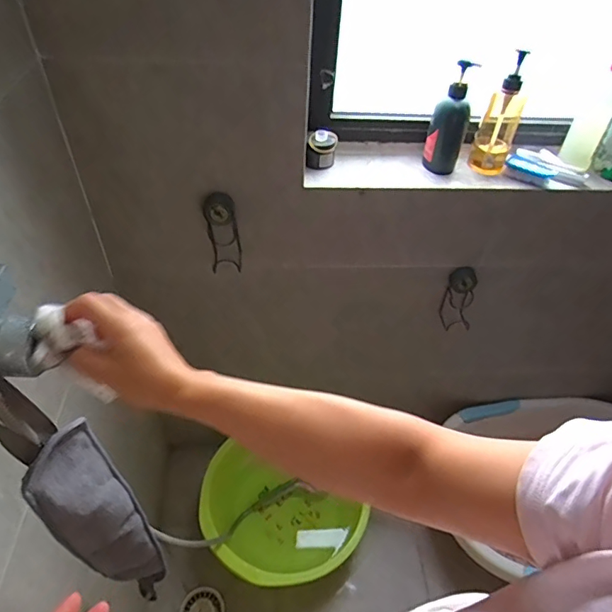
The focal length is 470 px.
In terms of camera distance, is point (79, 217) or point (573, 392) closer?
point (79, 217)

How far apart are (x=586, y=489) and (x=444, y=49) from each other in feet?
2.76

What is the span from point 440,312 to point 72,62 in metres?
0.86

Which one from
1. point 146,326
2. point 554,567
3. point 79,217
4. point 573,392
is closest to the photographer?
point 554,567

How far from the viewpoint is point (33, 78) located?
688 millimetres

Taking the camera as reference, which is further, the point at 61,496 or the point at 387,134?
the point at 387,134

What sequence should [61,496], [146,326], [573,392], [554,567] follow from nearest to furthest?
[554,567], [146,326], [61,496], [573,392]

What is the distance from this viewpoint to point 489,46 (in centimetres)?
75.4

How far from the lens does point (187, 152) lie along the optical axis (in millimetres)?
820

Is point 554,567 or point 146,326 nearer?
point 554,567

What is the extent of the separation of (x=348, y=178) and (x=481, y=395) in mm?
827

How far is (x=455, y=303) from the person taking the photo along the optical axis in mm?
1093

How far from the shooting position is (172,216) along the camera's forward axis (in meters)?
0.92

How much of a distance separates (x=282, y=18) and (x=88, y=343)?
0.52 meters

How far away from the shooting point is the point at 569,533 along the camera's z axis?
0.771 ft

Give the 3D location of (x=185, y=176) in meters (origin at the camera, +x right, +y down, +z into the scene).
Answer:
(-0.218, -0.236, 0.858)

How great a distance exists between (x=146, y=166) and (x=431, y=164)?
0.55 m

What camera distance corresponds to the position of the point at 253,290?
107.4cm

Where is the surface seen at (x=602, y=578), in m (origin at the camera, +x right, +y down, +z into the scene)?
(0.136, 0.125, 0.214)

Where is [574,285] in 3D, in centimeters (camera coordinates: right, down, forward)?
(66.0, -5.0, 115.2)

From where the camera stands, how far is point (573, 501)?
0.766ft

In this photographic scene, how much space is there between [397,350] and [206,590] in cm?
81.1

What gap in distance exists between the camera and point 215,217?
0.87 meters
